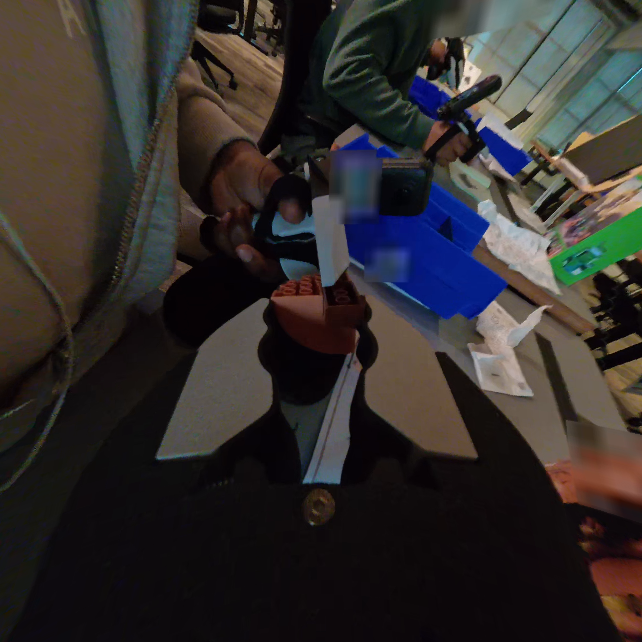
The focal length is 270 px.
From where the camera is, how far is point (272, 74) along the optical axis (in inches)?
114.04

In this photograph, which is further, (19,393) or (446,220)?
(446,220)

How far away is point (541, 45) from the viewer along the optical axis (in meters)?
4.877

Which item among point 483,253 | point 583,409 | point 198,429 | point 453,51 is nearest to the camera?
point 198,429

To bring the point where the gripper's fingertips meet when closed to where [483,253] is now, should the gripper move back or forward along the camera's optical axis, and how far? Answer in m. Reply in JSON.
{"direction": "forward", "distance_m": 0.447}

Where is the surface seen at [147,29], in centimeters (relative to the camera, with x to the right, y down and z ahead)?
(-7.5, -12.7, 11.7)

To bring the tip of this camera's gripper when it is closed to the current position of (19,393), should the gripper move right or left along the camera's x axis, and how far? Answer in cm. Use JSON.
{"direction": "left", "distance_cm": 13.3}

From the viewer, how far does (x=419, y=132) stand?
703mm

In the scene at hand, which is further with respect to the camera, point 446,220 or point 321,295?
point 446,220

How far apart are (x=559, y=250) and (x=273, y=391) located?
2.955 ft

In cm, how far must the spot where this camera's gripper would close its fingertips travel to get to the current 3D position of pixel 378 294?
27.6

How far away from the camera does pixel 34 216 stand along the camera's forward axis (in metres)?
0.098

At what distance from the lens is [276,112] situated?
0.775 meters

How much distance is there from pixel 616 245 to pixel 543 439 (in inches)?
21.85

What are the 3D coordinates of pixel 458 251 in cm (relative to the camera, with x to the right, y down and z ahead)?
(17.5, -8.9, 34.4)

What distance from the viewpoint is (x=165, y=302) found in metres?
0.240

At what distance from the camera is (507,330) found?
0.477 meters

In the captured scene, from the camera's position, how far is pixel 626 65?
460.1cm

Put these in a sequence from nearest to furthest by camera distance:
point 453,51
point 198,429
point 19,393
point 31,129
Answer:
point 198,429 < point 31,129 < point 19,393 < point 453,51

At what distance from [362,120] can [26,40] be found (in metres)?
0.779

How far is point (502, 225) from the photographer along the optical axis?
68.0 cm

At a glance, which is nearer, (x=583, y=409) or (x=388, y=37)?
(x=583, y=409)

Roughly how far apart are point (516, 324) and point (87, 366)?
61.1 centimetres

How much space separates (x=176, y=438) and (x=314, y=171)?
16.1 centimetres

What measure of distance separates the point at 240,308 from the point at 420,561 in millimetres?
251

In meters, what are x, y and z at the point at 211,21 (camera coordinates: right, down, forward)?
(-0.708, -1.934, 1.741)

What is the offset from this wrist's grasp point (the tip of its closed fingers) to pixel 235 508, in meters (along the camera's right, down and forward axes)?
(-0.014, 0.044, -0.094)
